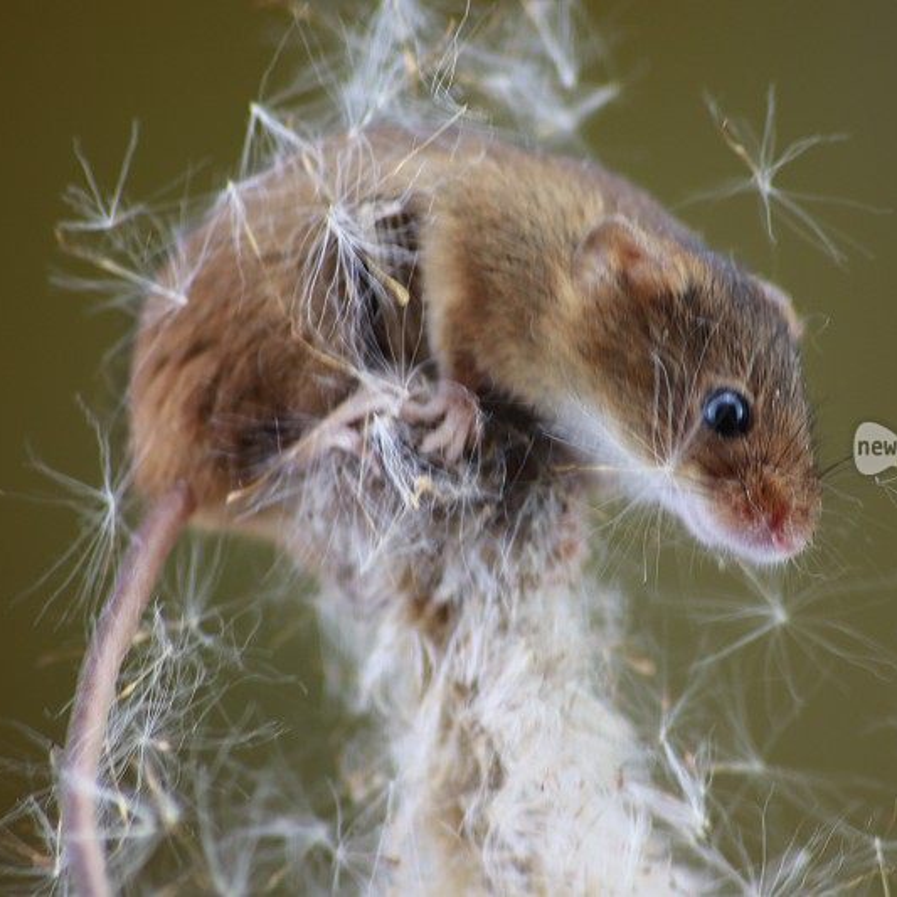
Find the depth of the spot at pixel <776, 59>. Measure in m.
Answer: The camera sees the spot at pixel <776, 59> at a depth of 0.191 meters.
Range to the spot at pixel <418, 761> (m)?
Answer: The spot at pixel <418, 761> has a depth from the camera of 0.132 meters.
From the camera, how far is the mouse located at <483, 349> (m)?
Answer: The camera depth at the mouse located at <483, 349> is 0.131 meters.
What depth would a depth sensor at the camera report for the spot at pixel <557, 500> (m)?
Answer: The distance from the camera to the spot at pixel <557, 500> is 0.132 meters.
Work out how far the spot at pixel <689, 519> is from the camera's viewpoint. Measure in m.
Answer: The spot at pixel <689, 519> appears at a camera distance of 0.128 meters.
